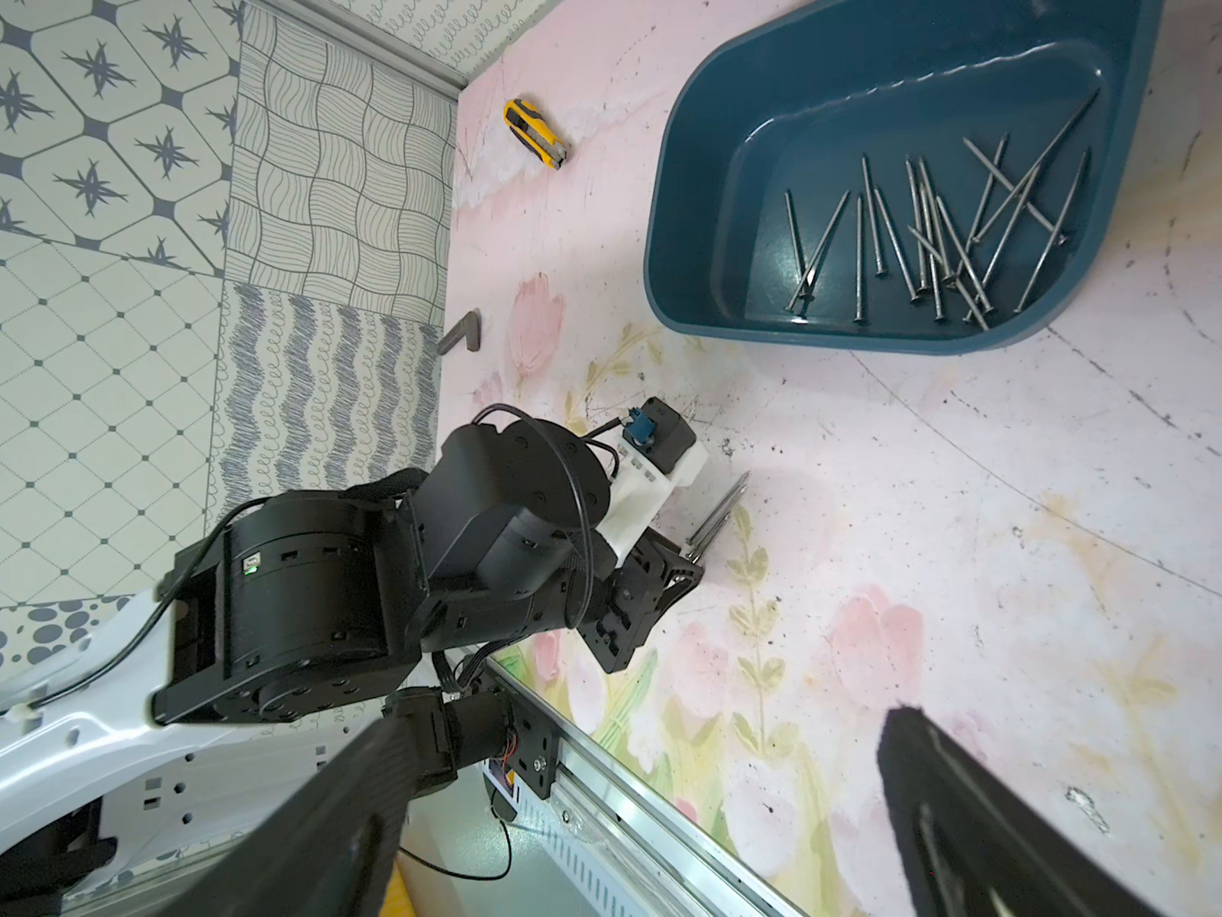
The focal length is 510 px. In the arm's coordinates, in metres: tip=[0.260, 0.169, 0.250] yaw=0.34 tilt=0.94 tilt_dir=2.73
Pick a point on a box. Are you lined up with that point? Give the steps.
Box: pixel (676, 238)
Spot straight below the gripper: (976, 600)
Error right in the picture ≈ -0.158 m
Error up in the picture ≈ 0.220 m
Picture right, in the arm's axes = (cos(yaw), sin(yaw)) = (cos(0.34), sin(0.34)) = (0.943, 0.333)
Picture up, in the arm's axes = (-sin(yaw), cos(yaw)) = (-0.333, 0.943)
Move = error right · picture right + error up · picture up = -0.158 · (0.943, 0.333) + 0.220 · (-0.333, 0.943) = (-0.222, 0.155) m
New position = tip + move = (0.260, 0.169) + (-0.222, 0.155) = (0.038, 0.324) m
Length of the move = √((-0.222)² + 0.155²) = 0.271 m
Lined up (within 0.02 m)? 0.271 ≥ 0.02, so no
